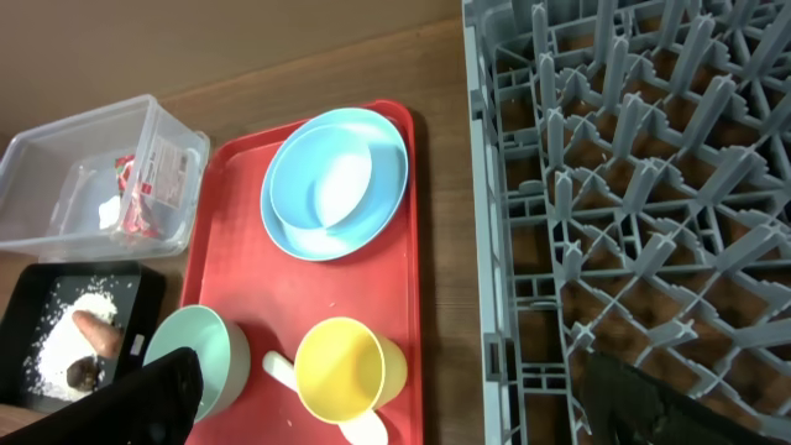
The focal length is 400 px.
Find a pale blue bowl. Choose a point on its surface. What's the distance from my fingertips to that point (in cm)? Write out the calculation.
Where the fingertips would meet: at (390, 368), depth ≈ 9.5 cm
Pale blue bowl: at (317, 245), depth ≈ 44.0 cm
Forward = object depth − fingertip depth = 44.0 − 9.5 = 34.5 cm
Right of the fingertips ≈ -8.1 cm
Down from the fingertips ≈ -0.9 cm
Total distance = √(forward² + right² + down²) = √(34.5² + (-8.1)² + (-0.9)²) = 35.4 cm
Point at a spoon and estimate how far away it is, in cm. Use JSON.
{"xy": [368, 425], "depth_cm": 35.1}
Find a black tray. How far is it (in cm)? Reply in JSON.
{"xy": [47, 282], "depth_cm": 60.5}
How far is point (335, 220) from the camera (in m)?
0.419
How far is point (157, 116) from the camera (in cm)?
48.5
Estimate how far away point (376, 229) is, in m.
0.402
